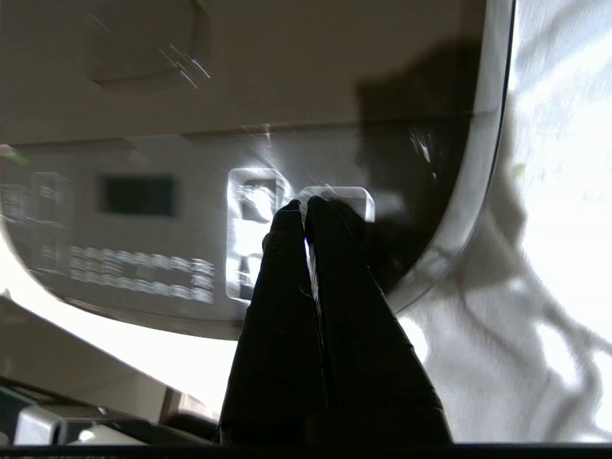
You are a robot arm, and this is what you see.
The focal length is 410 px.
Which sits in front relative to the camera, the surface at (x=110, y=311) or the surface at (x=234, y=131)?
The surface at (x=234, y=131).
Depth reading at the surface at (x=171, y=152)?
Approximately 6 in.
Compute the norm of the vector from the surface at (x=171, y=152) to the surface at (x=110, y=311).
Approximately 3 in.
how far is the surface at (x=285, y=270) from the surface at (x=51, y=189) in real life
Approximately 6 in.
